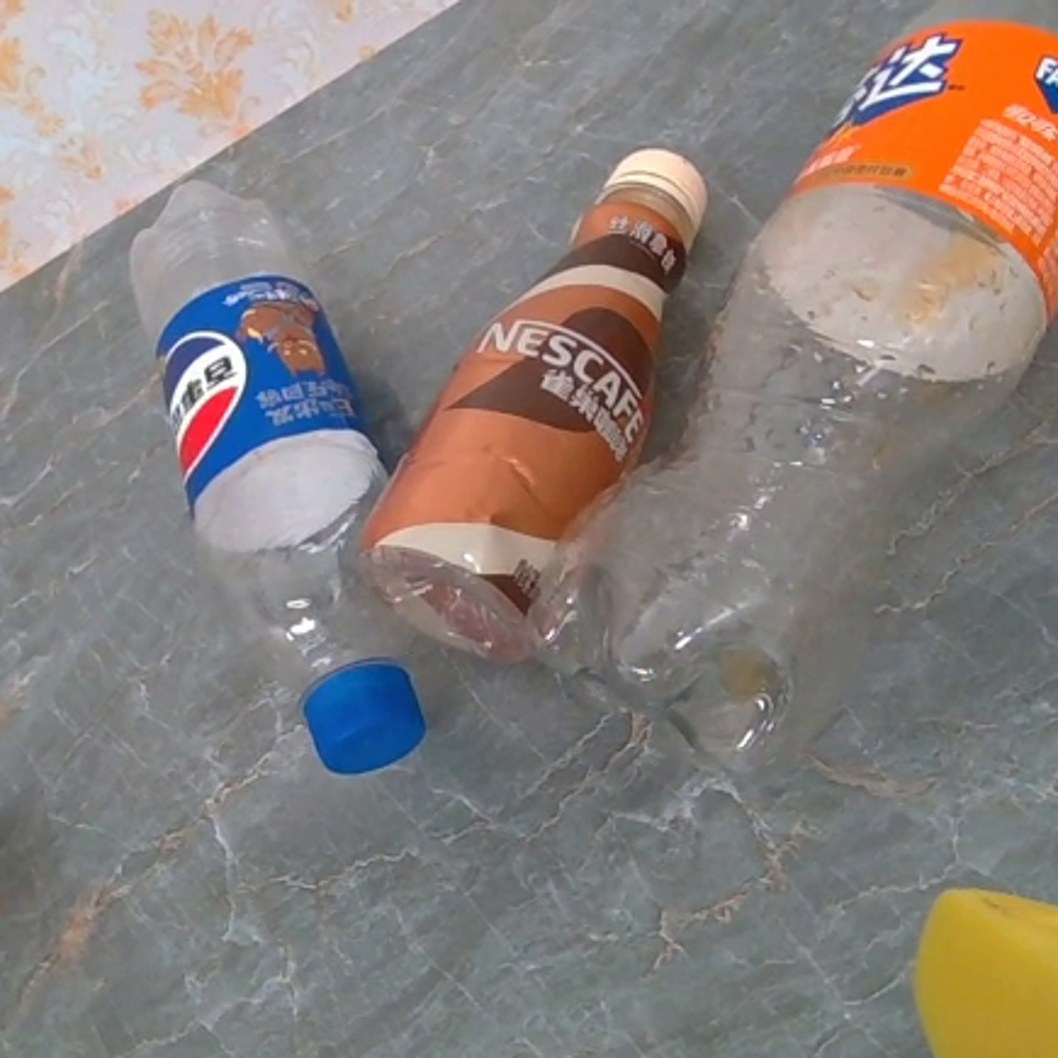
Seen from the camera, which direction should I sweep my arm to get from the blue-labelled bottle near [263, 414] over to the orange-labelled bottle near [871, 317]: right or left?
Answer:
right
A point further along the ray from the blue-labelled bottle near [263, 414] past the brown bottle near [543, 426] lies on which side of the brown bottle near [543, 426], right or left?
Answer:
right
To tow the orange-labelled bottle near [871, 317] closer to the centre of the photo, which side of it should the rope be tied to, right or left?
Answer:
left
